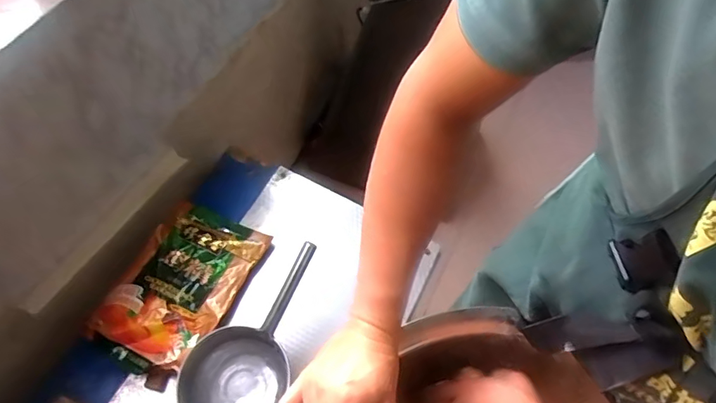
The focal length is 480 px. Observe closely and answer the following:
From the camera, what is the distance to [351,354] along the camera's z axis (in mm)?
457

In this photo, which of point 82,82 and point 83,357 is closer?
point 82,82

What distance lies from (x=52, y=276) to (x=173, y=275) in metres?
0.182

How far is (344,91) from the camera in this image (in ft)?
4.903

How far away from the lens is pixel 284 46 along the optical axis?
1171 millimetres

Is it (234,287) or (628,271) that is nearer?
(628,271)

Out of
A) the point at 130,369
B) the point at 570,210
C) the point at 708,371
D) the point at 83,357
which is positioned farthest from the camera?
the point at 83,357

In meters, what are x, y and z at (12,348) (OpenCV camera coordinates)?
(-0.526, 0.224, 0.733)

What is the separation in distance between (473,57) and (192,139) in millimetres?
756

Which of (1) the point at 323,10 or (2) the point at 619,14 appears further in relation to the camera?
(1) the point at 323,10

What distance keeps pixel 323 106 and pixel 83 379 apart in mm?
952

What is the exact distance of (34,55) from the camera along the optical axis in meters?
0.591

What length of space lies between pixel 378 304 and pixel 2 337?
61.9cm

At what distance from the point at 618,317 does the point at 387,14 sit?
956 millimetres

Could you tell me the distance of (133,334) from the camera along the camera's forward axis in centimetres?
78.6

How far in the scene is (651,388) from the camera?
1.197ft

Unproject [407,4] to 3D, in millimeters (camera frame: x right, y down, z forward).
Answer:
(118, -472, 1155)

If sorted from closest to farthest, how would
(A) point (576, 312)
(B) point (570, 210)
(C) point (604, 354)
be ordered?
(C) point (604, 354) < (A) point (576, 312) < (B) point (570, 210)

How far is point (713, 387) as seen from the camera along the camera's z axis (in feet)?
1.062

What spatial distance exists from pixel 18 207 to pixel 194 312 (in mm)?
303

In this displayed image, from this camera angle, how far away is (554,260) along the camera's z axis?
458 millimetres

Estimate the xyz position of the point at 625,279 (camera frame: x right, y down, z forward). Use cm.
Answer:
(19.3, 5.6, 34.6)

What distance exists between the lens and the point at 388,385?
43.5 cm
